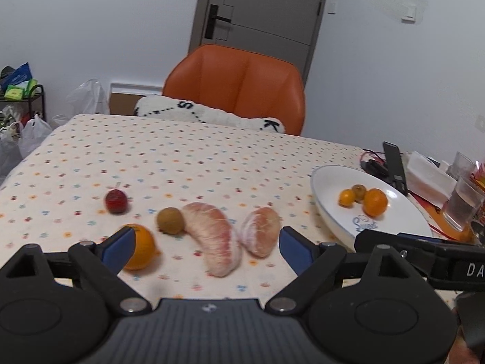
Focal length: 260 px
Input: Sharing only one half of the picture, right or left, which half would mostly leave out the small red fruit at (116, 200)?
Output: right
Input: Turning the image 90 degrees counterclockwise, in which half would the small red fruit at (116, 200) land, bottom or top?
Output: bottom
